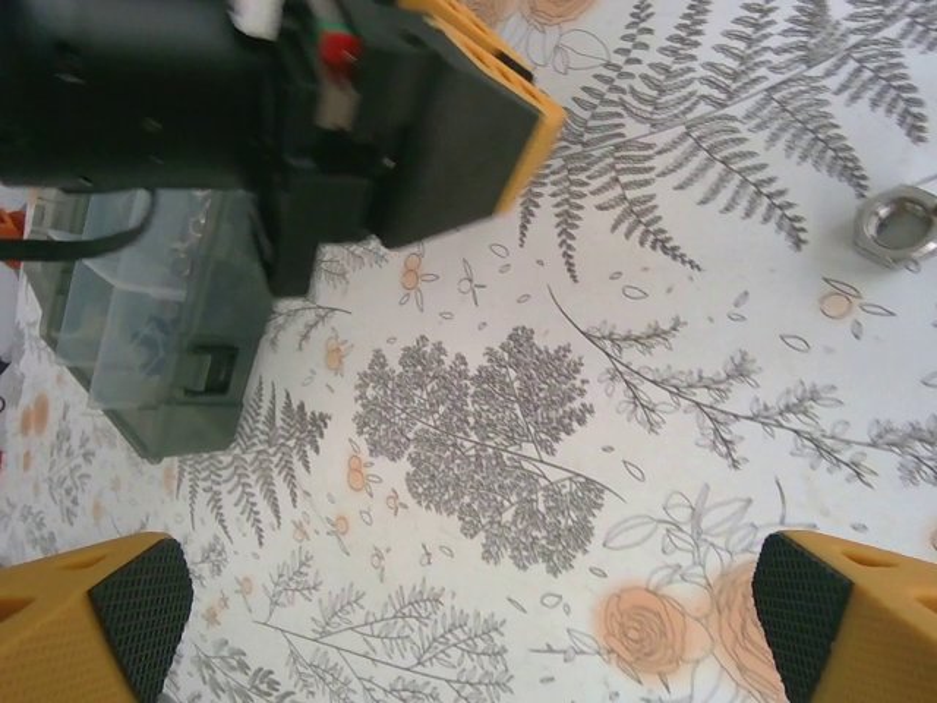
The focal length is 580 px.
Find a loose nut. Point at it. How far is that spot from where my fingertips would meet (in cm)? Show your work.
Where the fingertips would meet: at (473, 560), depth ~ 9.4 cm
Loose nut: at (896, 224), depth ~ 15.1 cm
Forward = object depth - fingertip depth = 15.1 - 9.4 = 5.7 cm
Right of the fingertips ~ 11.2 cm
Down from the fingertips ~ -6.7 cm
Straight-line distance = sqrt(forward**2 + right**2 + down**2) = sqrt(5.7**2 + 11.2**2 + (-6.7)**2) = 14.2 cm
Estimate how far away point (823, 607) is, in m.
0.08
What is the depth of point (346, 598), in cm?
26.8
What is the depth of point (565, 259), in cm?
21.2
